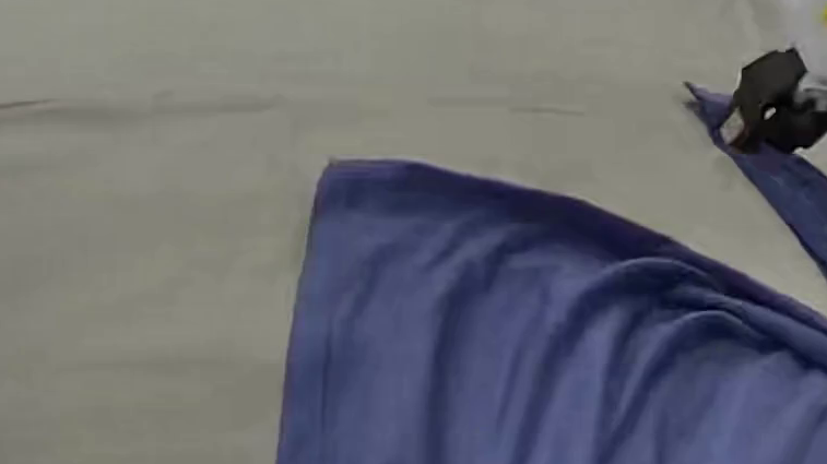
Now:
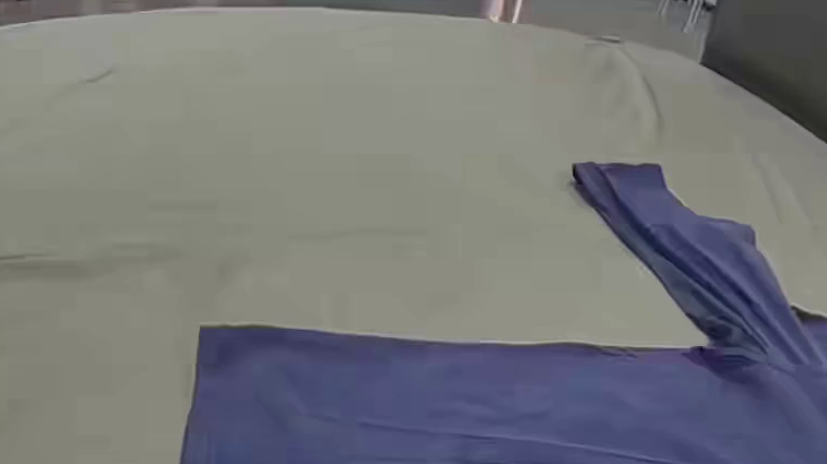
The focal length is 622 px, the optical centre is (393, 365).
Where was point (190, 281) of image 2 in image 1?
[270, 134]
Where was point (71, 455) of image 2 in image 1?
[116, 329]
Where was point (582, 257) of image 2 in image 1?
[710, 159]
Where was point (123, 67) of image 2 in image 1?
out of view
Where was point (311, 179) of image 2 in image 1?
[408, 41]
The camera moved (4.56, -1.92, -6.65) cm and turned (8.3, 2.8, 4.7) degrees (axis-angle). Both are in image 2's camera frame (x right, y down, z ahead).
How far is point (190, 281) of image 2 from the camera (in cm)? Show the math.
Same point in image 1: (270, 134)
Lens distortion: too large to triangulate
Depth by eye ≈ 43.0 cm
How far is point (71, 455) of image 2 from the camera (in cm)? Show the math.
Same point in image 1: (116, 329)
Lens distortion: too large to triangulate
Depth by eye ≈ 30.9 cm
